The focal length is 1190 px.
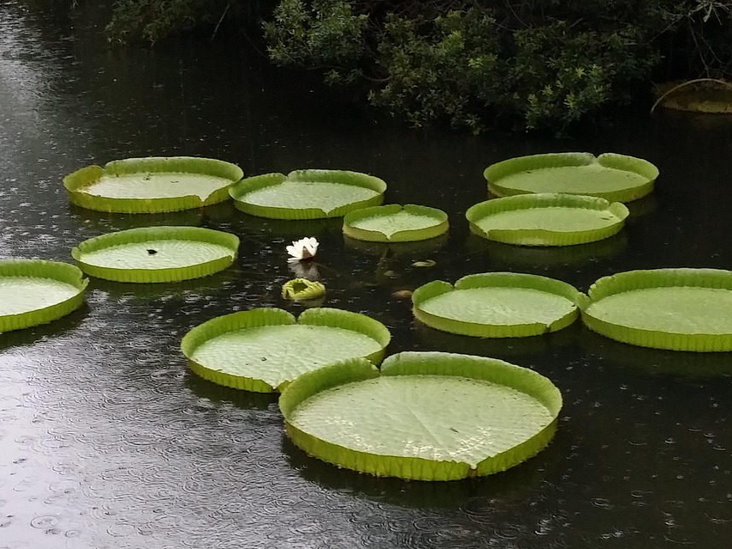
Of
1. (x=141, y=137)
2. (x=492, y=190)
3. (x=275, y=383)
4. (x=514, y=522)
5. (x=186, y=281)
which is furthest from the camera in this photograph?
(x=141, y=137)

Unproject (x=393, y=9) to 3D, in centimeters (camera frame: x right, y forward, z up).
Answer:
(20, 879, 194)

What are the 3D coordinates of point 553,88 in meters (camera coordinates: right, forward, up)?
(1.15, 7.35, 1.14)

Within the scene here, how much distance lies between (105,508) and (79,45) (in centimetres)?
822

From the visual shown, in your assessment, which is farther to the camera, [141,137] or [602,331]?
[141,137]

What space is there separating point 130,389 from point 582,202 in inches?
105

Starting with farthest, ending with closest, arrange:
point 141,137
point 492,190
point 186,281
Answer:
point 141,137, point 492,190, point 186,281

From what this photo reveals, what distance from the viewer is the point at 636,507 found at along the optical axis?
11.0 feet

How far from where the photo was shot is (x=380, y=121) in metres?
7.94

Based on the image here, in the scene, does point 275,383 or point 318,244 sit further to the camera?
point 318,244

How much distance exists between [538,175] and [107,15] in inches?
298

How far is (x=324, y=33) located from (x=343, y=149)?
116 cm

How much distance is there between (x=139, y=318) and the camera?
4.77 metres

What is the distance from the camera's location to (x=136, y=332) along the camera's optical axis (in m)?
4.63

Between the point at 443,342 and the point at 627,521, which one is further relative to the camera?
the point at 443,342

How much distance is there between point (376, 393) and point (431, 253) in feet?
5.33

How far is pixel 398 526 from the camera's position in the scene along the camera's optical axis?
328cm

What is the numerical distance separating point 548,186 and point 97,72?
4.77 metres

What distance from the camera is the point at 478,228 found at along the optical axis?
18.5ft

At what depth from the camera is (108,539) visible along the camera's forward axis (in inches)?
127

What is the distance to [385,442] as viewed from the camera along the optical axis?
3.59m

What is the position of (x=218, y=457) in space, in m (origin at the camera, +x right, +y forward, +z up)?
(-0.46, 3.66, -0.57)

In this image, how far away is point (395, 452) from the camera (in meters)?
3.54
